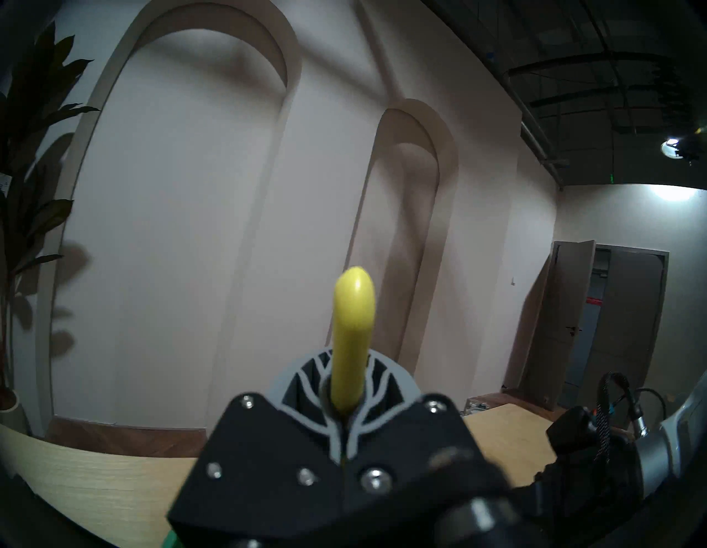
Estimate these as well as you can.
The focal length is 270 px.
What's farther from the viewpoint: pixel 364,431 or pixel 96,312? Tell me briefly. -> Checking pixel 364,431 against pixel 96,312, the farther from the camera turns out to be pixel 96,312.
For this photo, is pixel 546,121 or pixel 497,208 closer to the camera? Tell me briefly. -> From the camera's viewpoint, the closer of pixel 546,121 and pixel 497,208 is pixel 497,208.
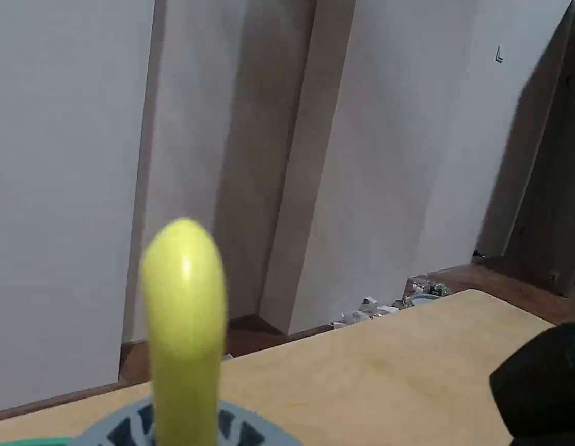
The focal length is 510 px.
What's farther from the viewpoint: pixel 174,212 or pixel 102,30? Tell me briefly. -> Checking pixel 174,212 against pixel 102,30, the farther from the camera turns out to be pixel 174,212.
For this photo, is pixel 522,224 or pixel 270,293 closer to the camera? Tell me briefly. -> From the camera's viewpoint, the closer of pixel 522,224 and pixel 270,293 is pixel 270,293.
